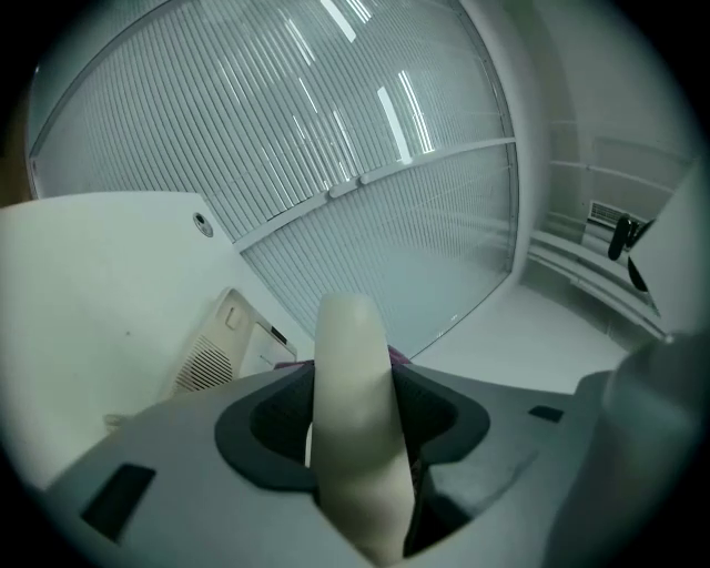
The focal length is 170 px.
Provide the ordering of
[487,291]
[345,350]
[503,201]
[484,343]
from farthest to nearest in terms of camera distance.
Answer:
[487,291], [484,343], [503,201], [345,350]

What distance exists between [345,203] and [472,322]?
1.214m

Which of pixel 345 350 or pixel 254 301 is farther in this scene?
pixel 254 301

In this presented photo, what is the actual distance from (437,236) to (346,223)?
44.5 cm

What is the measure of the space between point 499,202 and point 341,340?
1.298m

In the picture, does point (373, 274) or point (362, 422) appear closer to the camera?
point (362, 422)

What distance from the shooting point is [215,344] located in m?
0.116

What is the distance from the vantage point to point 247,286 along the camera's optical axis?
1.278 feet

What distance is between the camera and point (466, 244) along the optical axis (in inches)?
32.62

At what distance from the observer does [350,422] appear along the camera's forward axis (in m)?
0.071

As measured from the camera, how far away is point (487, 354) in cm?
93.5

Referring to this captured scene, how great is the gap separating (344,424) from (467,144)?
1012 mm

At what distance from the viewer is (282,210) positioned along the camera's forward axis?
1.444ft

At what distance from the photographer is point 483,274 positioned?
102.7 centimetres

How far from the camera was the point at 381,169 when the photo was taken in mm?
479

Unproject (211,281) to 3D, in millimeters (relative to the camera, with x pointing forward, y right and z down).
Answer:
(248, -270, -3)

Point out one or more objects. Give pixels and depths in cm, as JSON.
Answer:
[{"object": "cream handset", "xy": [351, 422], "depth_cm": 7.1}]

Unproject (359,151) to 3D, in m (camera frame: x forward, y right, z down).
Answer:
(0.449, 0.003, -0.415)
